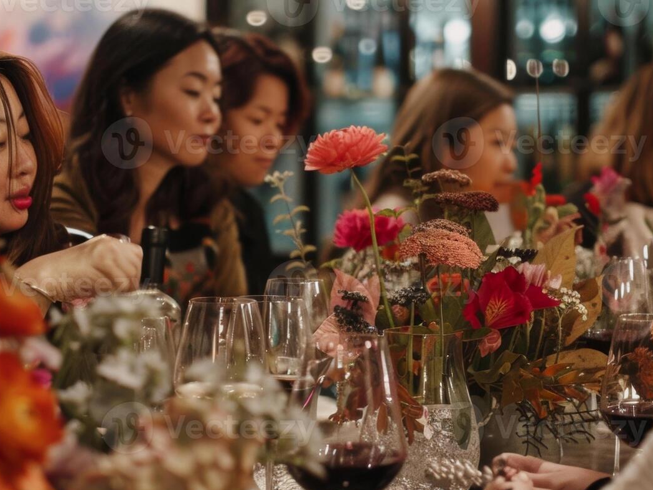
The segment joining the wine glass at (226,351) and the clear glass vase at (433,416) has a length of 0.2 m.
